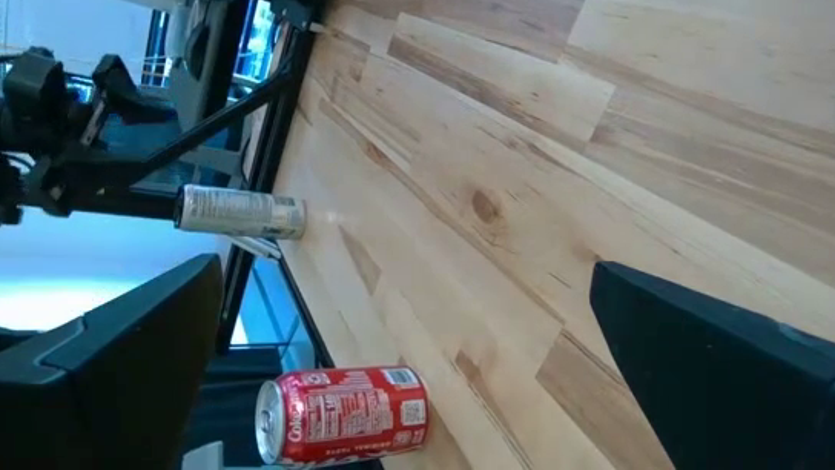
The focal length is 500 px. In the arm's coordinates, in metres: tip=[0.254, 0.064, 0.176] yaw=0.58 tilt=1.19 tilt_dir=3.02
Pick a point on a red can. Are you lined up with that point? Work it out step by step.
Red can: at (343, 415)
Spot straight below the gripper: (823, 305)
Gap right in the picture ≈ -0.252 m
Gap up in the picture ≈ -0.065 m
Picture right, in the arm's axes = (cos(yaw), sin(yaw)) = (cos(0.58), sin(0.58)) = (0.836, 0.548)
Picture up, in the arm's axes = (-sin(yaw), cos(yaw)) = (-0.548, 0.836)
Move = gap right × picture right + gap up × picture up = -0.252 × (0.836, 0.548) + (-0.065) × (-0.548, 0.836) = (-0.175, -0.192) m
Goal = tip + move = (0.254, 0.064) + (-0.175, -0.192) = (0.079, -0.128) m
Length of the move = √((-0.175)² + (-0.192)²) = 0.260 m
Lined up (within 0.02 m)? 0.260 ≥ 0.02, so no
